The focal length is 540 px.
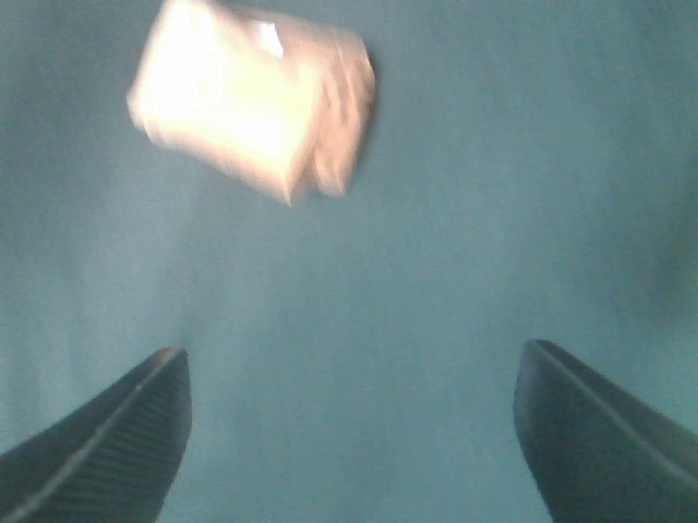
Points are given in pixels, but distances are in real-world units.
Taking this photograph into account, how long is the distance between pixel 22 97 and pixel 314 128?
266 mm

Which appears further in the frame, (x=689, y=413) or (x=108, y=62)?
(x=108, y=62)

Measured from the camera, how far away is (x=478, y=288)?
39.4 cm

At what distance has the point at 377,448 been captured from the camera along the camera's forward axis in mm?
399

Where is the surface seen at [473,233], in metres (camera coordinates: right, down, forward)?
(0.091, -0.007, 0.397)

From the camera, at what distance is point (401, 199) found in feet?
1.344

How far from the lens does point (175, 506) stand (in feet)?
1.389

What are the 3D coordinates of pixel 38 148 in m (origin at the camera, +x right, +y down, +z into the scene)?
(-0.264, -0.080, 0.468)

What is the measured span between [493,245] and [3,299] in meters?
0.403

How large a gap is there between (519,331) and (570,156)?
12.9cm

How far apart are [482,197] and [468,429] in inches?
6.54

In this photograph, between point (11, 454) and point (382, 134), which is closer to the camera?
point (11, 454)

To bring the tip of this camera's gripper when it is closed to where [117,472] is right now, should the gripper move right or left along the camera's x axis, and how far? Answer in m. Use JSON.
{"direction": "left", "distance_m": 0.036}

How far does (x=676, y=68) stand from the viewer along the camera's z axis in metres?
0.380

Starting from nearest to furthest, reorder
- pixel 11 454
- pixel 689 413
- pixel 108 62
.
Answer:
pixel 11 454
pixel 689 413
pixel 108 62

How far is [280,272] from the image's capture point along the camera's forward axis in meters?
0.423

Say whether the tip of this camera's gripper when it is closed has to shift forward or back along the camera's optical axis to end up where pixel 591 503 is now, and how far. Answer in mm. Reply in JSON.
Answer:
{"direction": "back", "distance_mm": 30}

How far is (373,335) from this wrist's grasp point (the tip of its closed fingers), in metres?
0.288

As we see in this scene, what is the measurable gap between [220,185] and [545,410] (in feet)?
1.210

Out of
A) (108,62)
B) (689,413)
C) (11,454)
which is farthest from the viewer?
(108,62)

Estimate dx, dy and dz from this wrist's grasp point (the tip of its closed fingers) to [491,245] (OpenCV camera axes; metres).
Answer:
(0.102, -0.029, 0.274)

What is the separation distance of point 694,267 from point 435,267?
6.69 inches

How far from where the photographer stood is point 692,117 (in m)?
0.376

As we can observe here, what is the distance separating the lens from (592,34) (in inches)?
15.46

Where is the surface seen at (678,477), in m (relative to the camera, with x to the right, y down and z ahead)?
(0.041, 0.029, 0.068)

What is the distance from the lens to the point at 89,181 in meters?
0.458

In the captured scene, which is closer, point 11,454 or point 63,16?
point 11,454
